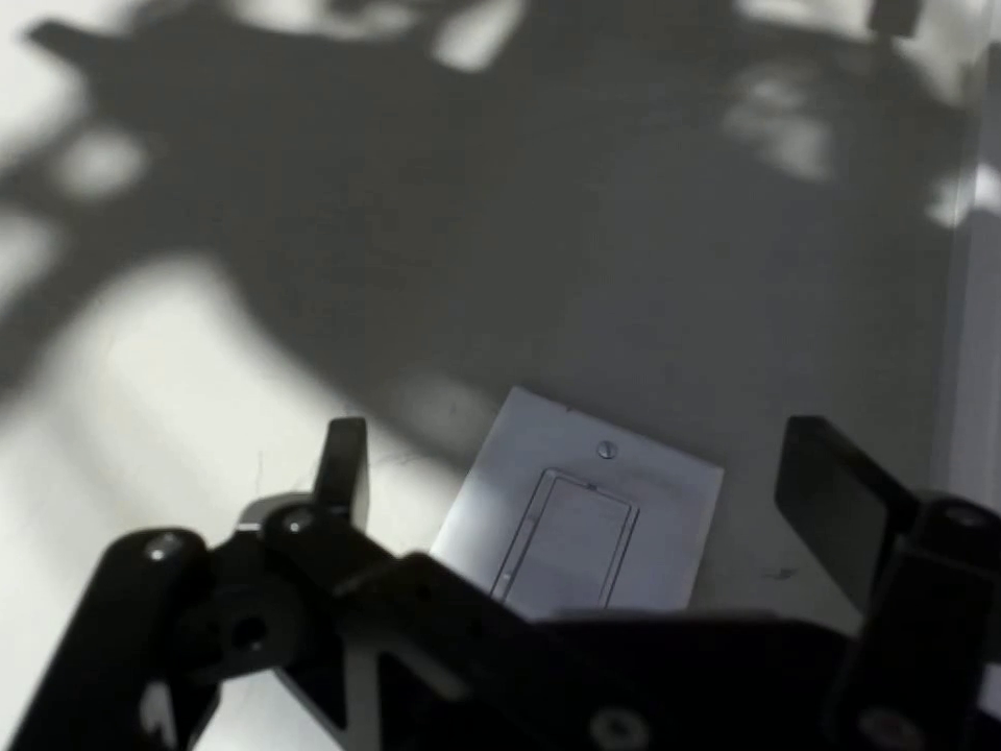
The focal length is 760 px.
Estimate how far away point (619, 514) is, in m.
0.258
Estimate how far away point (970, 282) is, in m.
0.332
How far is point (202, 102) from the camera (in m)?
0.381
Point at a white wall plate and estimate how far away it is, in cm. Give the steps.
Pixel: (578, 519)
Edge pixels: (466, 480), (696, 571)
Size in pixels = sqrt((696 - 466)^2 + (571 - 480)^2) = 247 px
Actual size ≈ 8.0 cm
Distance = focal length * actual size / size in pixels = 760 * 8.0 / 247 = 24.6 cm
